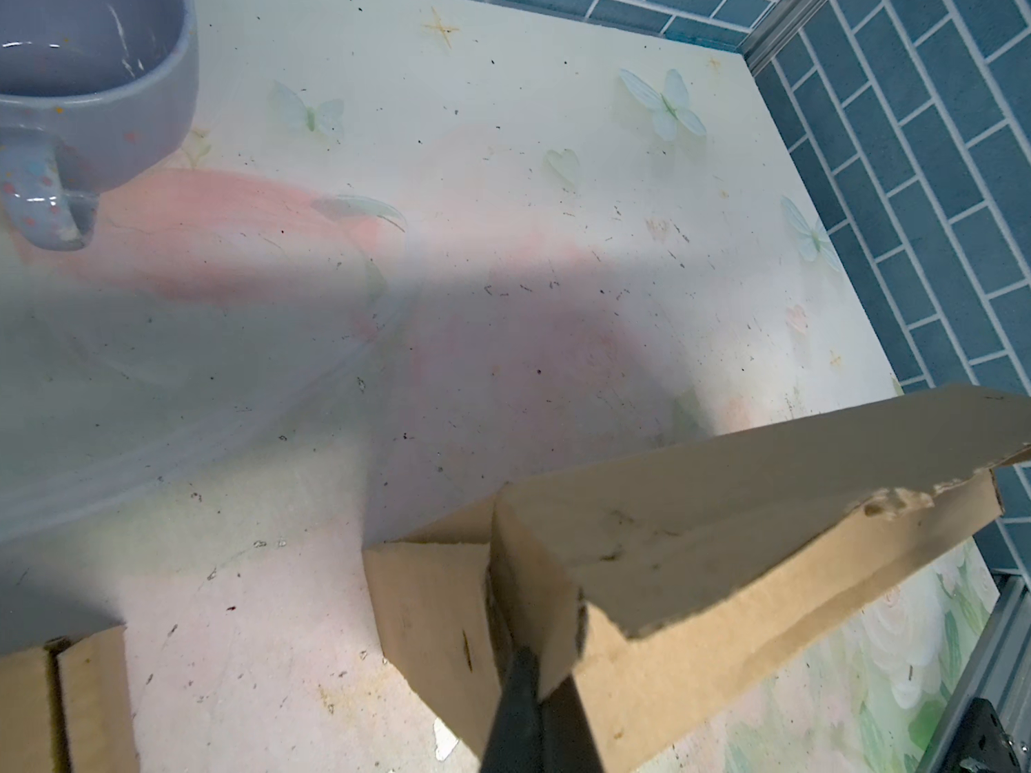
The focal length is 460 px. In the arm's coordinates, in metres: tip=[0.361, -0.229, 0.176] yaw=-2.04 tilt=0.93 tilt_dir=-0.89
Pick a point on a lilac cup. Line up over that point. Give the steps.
Lilac cup: at (45, 45)
Where the gripper would land: (388, 623)
Offset right in the picture ≈ -0.178 m
Offset up in the picture ≈ 0.241 m
Picture right, in the arm's axes = (cos(yaw), sin(yaw)) = (cos(-2.04), sin(-2.04)) = (-0.452, -0.892)
Picture up, in the arm's axes = (-sin(yaw), cos(yaw)) = (0.892, -0.452)
Move = offset right · picture right + offset up · picture up = -0.178 · (-0.452, -0.892) + 0.241 · (0.892, -0.452) = (0.295, 0.050) m
Goal = tip + move = (0.361, -0.229) + (0.295, 0.050) = (0.656, -0.179) m
Distance to move = √(0.295² + 0.050²) = 0.299 m
Lined up to begin with (within 0.02 m)? 0.299 ≥ 0.02, so no
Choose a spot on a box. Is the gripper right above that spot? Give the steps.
Box: at (31, 711)
Where the gripper would land: (388, 623)
Offset right in the picture ≈ -0.106 m
Offset up in the picture ≈ -0.018 m
Picture right, in the arm's axes = (cos(yaw), sin(yaw)) = (cos(-2.04), sin(-2.04)) = (-0.452, -0.892)
Picture up, in the arm's axes = (-sin(yaw), cos(yaw)) = (0.892, -0.452)
Move = offset right · picture right + offset up · picture up = -0.106 · (-0.452, -0.892) + (-0.018) · (0.892, -0.452) = (0.032, 0.103) m
Goal = tip + move = (0.361, -0.229) + (0.032, 0.103) = (0.393, -0.126) m
Distance to move = √(0.032² + 0.103²) = 0.108 m
Lined up (within 0.02 m)? 0.108 ≥ 0.02, so no
